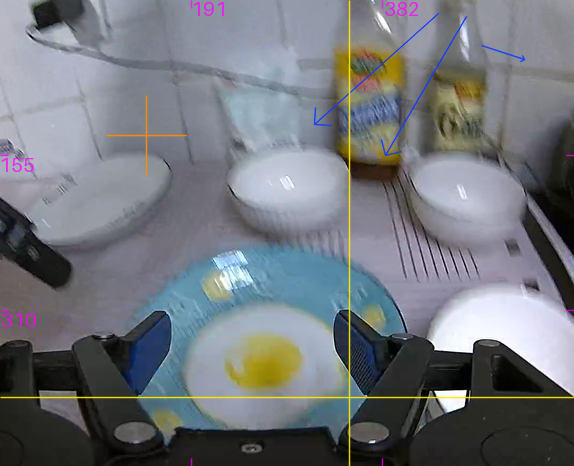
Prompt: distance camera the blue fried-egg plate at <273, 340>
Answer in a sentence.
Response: Measured from the camera, the blue fried-egg plate at <273, 340> is 0.267 meters away.

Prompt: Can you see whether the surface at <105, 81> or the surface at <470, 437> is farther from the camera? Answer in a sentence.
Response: Between the surface at <105, 81> and the surface at <470, 437>, the more distant from the lens is the surface at <105, 81>.

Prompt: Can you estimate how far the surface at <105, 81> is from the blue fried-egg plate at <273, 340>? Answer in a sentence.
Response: The vector from the blue fried-egg plate at <273, 340> to the surface at <105, 81> has a length of 0.385 meters.

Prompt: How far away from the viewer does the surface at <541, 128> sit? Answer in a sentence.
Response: By my estimate, the surface at <541, 128> is 0.420 meters from the camera.

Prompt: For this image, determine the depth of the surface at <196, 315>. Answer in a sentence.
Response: The depth of the surface at <196, 315> is 0.282 meters.

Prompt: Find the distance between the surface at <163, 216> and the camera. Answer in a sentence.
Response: The camera's distance to the surface at <163, 216> comes out to 0.409 meters.

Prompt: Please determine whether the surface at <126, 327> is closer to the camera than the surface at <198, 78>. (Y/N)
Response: Y

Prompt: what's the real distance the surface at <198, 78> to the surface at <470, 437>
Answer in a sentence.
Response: distance from the surface at <198, 78> to the surface at <470, 437> is roughly 0.456 meters

